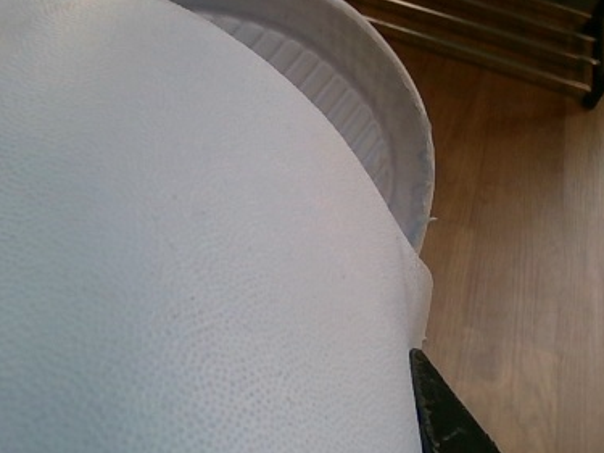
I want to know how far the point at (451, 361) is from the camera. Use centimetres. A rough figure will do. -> Estimated at 59cm.
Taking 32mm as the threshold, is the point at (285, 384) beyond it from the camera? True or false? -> True
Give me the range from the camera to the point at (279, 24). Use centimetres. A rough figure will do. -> Roughly 12cm.
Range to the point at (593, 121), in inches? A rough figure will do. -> That's 32in.
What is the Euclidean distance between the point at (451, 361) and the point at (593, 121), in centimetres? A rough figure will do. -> Straight line: 42cm.
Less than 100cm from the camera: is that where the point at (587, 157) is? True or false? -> True
